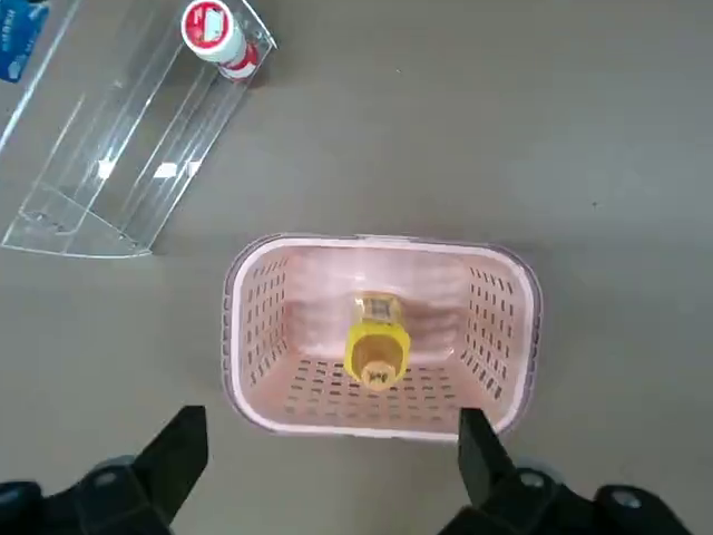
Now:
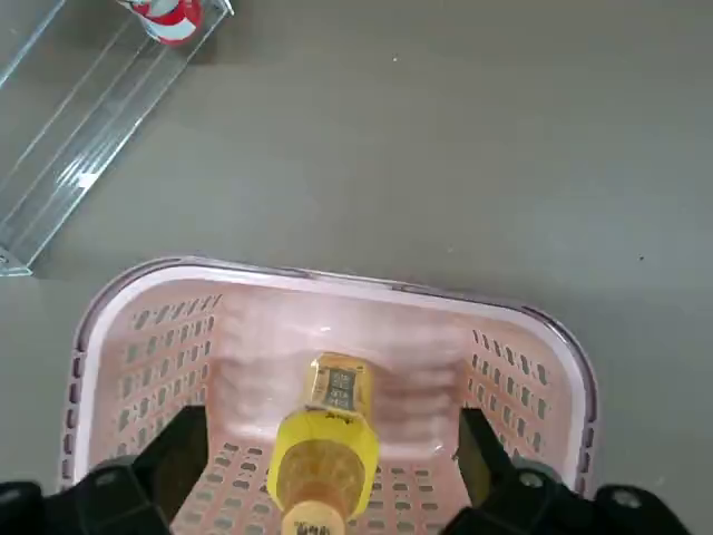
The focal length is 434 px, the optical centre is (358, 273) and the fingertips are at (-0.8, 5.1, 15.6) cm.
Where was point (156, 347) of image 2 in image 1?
[260, 292]
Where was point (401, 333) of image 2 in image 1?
[418, 272]
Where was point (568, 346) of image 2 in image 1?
[522, 268]
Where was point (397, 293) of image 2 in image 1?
[413, 244]
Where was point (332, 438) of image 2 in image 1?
[381, 333]
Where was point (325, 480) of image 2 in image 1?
[381, 353]
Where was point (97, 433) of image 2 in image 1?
[241, 342]
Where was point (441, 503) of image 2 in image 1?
[455, 385]
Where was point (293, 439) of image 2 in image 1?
[358, 336]
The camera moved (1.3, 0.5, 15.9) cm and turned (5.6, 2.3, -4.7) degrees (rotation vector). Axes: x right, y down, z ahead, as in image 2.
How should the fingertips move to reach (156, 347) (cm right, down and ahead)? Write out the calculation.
In image 1: (260, 292)
Lens distortion: small
With the camera's turn undone = (260, 292) rotated by (-5.6, -2.3, 4.7) degrees = (238, 326)
Shift in x = 238 − 156 = 82 px
Pixels from centre = 238 − 358 = -120 px
Depth = (focal length × move right − pixels from centre × move ahead) ÷ shift = (434 × 1.3 − (-120) × 15.9) ÷ 82 = (564.2 − (-1908)) ÷ 82 = 2472.2 ÷ 82 = 30.1 cm
Right of the camera = (x − centre x) × depth ÷ focal length = (156 − 358) × 30.1 ÷ 434 = -14.0 cm
Down from the camera = (y − centre y) × depth ÷ focal length = (347 − 273) × 30.1 ÷ 434 = 5.1 cm
Offset = (right, down, depth) − fingertips = (-14.0, 5.1, 30.1) − (-0.8, 5.1, 15.6) = (-13.2, 0.0, 14.5) cm
Between the fingers? no
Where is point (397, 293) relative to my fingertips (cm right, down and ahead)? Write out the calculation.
In image 1: (413, 244)
Lens distortion: small
With the camera's turn undone = (413, 244) rotated by (-5.6, -2.3, 4.7) degrees = (396, 290)
Shift in y = 290 − 293 = -3 px, too small to triangulate
Depth ≈ 24.6 cm
Right of the camera = (x − centre x) × depth ÷ focal length = (397 − 358) × 24.6 ÷ 434 = 2.2 cm
Down from the camera = (y − centre y) × depth ÷ focal length = (293 − 273) × 24.6 ÷ 434 = 1.1 cm
Offset = (right, down, depth) − fingertips = (2.2, 1.1, 24.6) − (-0.8, 5.1, 15.6) = (3.0, -4.0, 9.0) cm
Between the fingers? no
